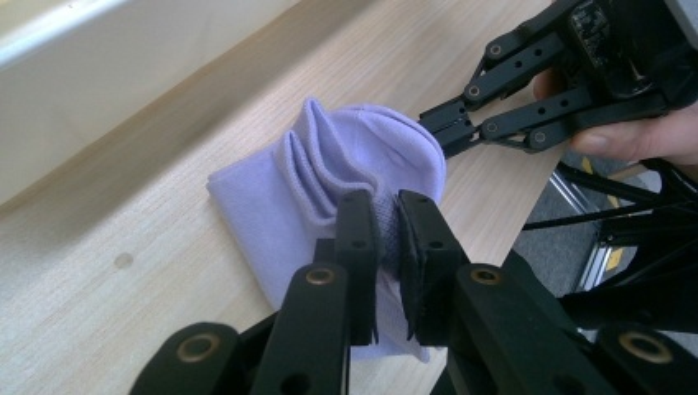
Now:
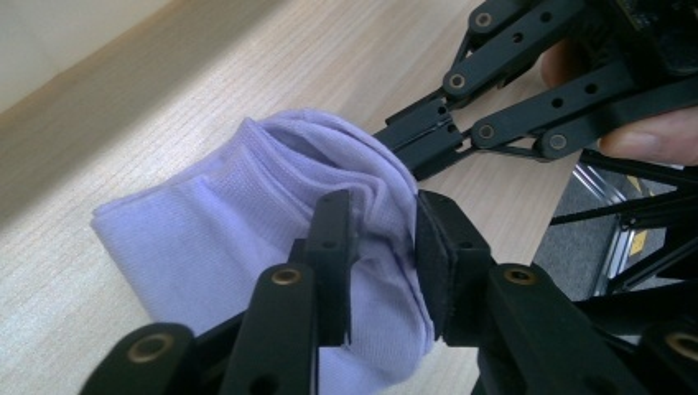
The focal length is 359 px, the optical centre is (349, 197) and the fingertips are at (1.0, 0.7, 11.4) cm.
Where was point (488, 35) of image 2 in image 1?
[497, 61]
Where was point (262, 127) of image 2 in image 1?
[328, 116]
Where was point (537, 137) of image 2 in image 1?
[526, 134]
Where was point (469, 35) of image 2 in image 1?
[485, 60]
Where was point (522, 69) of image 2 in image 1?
[520, 86]
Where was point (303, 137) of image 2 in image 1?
[364, 123]
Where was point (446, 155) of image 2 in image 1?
[463, 142]
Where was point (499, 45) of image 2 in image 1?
[505, 68]
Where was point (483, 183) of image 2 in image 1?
[485, 171]
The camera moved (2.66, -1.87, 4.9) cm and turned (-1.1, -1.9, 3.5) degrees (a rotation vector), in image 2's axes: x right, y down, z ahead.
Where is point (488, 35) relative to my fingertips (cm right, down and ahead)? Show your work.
In image 1: (497, 61)
Lens distortion: small, but the parallax is too slight for a reliable depth
Depth ≈ 12.3 cm
Right of the camera = (x − centre x) × depth ÷ focal length = (488 − 349) × 12.3 ÷ 359 = 4.8 cm
Down from the camera = (y − centre y) × depth ÷ focal length = (35 − 197) × 12.3 ÷ 359 = -5.6 cm
From the fingertips = (right, down, depth) − fingertips = (4.8, -5.6, 12.3) − (1.0, 0.7, 11.4) = (3.8, -6.3, 0.9) cm
Between the fingers? no
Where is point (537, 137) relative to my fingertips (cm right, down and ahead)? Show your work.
In image 1: (526, 134)
Lens distortion: small
Without the rotation = (526, 134) rotated by (1.1, 1.9, -3.5) degrees = (537, 114)
Shift in y = 114 − 137 = -23 px
Pixels from centre = 114 − 197 = -83 px
Depth = (focal length × move down − pixels from centre × move ahead) ÷ shift = (359 × (-1.87) − (-83) × 4.9) ÷ (-23) = (-671.33 − (-406.7)) ÷ (-23) = -264.63 ÷ (-23) = 11.5 cm
Right of the camera = (x − centre x) × depth ÷ focal length = (537 − 349) × 11.5 ÷ 359 = 6.0 cm
Down from the camera = (y − centre y) × depth ÷ focal length = (137 − 197) × 11.5 ÷ 359 = -1.9 cm
From the fingertips = (right, down, depth) − fingertips = (6.0, -1.9, 11.5) − (1.0, 0.7, 11.4) = (5.0, -2.6, 0.1) cm
Between the fingers? no
